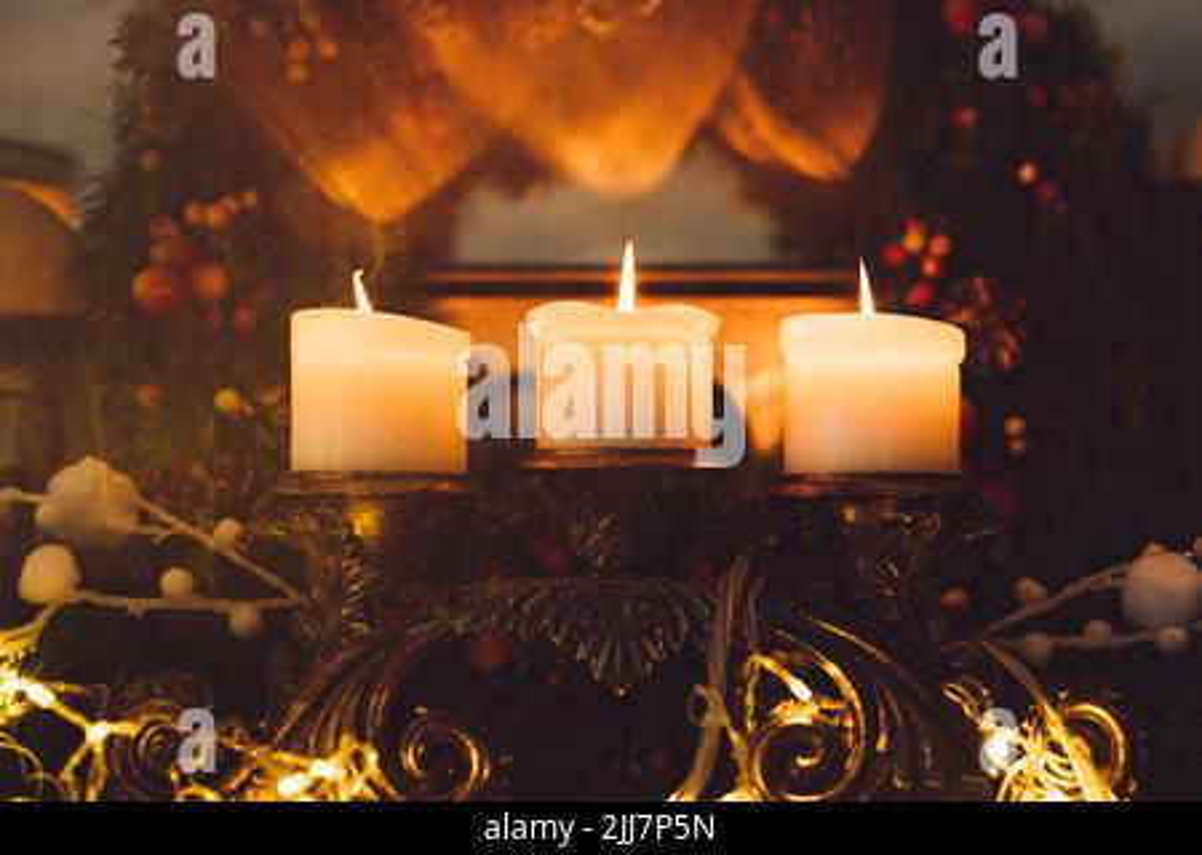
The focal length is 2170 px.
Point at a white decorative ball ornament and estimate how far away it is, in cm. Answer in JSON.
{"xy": [89, 506], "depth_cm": 93.4}
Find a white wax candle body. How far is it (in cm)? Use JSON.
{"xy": [621, 380], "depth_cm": 81.6}
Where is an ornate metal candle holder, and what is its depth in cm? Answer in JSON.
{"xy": [653, 637], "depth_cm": 84.4}
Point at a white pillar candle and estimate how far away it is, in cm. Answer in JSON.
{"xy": [872, 394], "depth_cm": 83.5}
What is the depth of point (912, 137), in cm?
96.2
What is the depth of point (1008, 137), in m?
0.959
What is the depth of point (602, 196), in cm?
97.0
